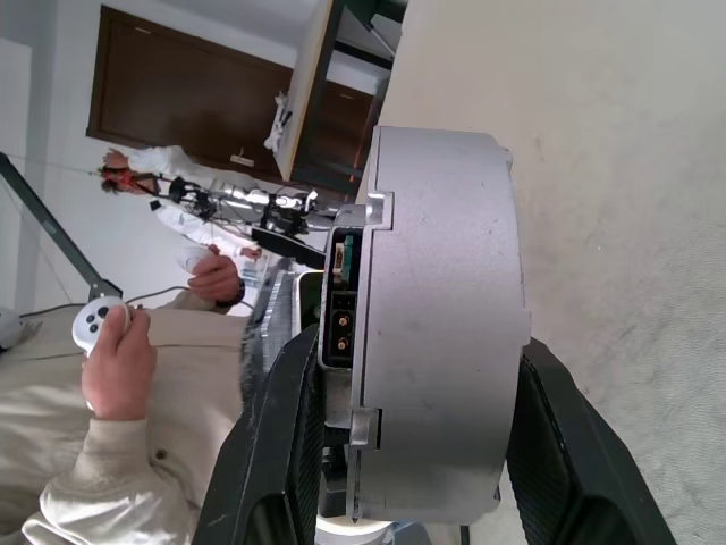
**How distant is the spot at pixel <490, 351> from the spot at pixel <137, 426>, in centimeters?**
My estimate is 51.4 cm.

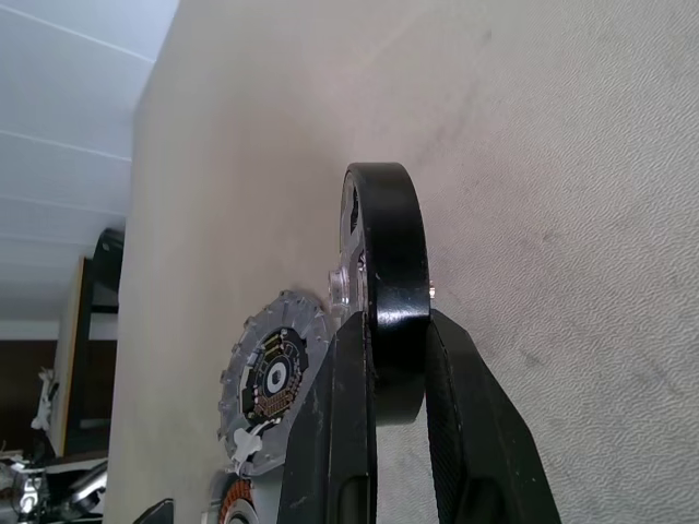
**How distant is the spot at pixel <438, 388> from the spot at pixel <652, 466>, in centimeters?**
My estimate is 7.0 cm.

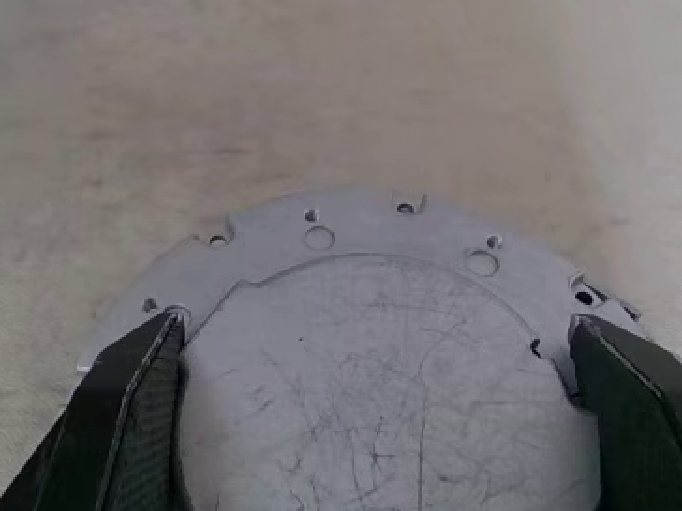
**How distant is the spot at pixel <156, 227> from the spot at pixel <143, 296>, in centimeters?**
My estimate is 3.1 cm.

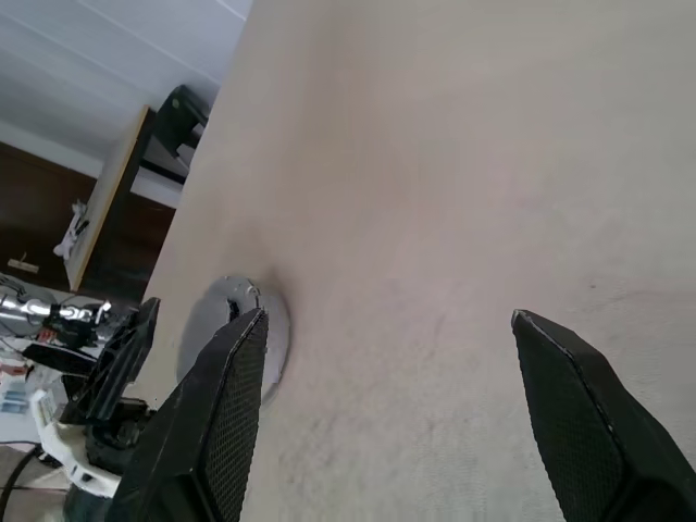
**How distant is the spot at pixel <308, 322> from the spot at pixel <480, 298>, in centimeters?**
My estimate is 13.0 cm.

